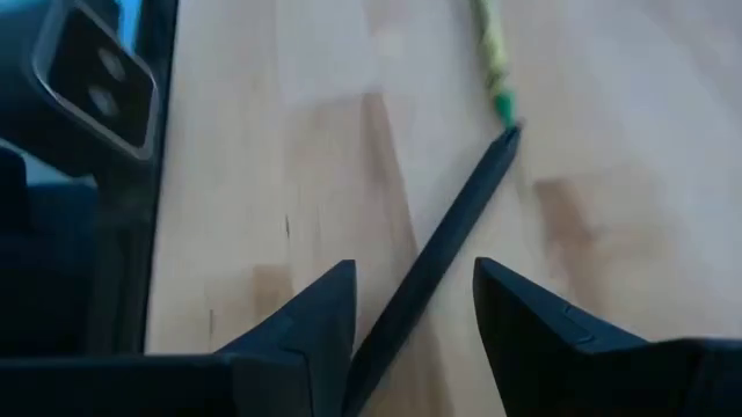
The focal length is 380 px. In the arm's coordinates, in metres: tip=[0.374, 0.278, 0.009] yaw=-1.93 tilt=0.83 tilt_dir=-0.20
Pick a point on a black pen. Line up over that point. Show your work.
Black pen: pixel (446, 248)
Going straight down, the gripper lands at: (415, 287)
Gap right in the picture ≈ 0.011 m
Gap up in the picture ≈ 0.013 m
Picture right, in the arm's axes = (cos(yaw), sin(yaw)) = (cos(-1.93), sin(-1.93)) = (-0.352, -0.936)
Picture up, in the arm's axes = (-sin(yaw), cos(yaw)) = (0.936, -0.352)
Move = gap right × picture right + gap up × picture up = 0.011 × (-0.352, -0.936) + 0.013 × (0.936, -0.352) = (0.008, -0.015) m
Goal = tip + move = (0.374, 0.278) + (0.008, -0.015) = (0.382, 0.263) m
Length of the move = √(0.008² + (-0.015)²) = 0.017 m
Lined up to begin with (within 0.02 m)? 0.017 < 0.02, so yes
